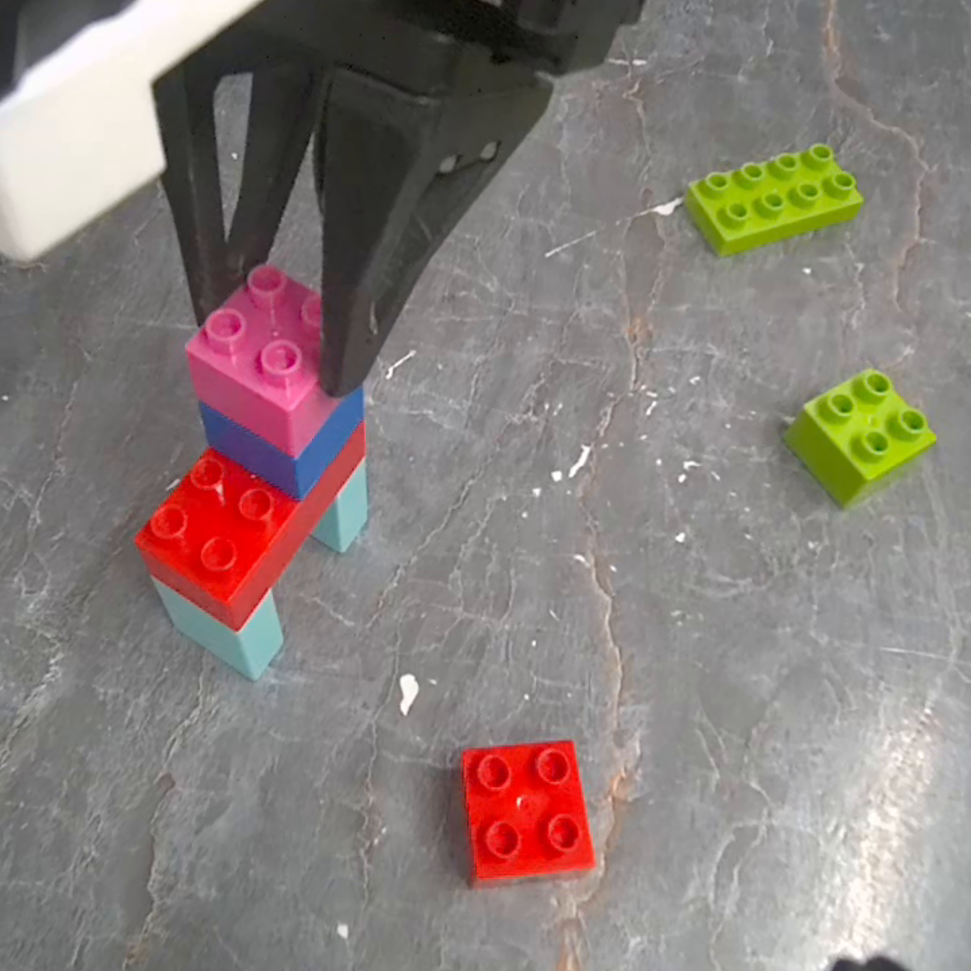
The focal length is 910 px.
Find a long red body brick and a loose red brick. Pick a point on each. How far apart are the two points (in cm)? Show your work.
Long red body brick: pixel (228, 532), depth ~ 23.6 cm
Loose red brick: pixel (524, 809), depth ~ 24.3 cm
Gap in the image plane ~ 10.5 cm
Depth gap = 24.3 - 23.6 = 0.7 cm
Straight-line distance = sqrt(gap in the image plane**2 + depth gap**2) = sqrt(10.5**2 + 0.7**2) = 10.5 cm
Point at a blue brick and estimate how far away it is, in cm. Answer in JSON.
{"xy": [277, 463], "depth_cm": 23.0}
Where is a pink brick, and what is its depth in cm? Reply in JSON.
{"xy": [254, 354], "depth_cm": 21.5}
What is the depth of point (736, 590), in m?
0.294
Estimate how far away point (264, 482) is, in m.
0.240
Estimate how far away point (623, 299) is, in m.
0.351
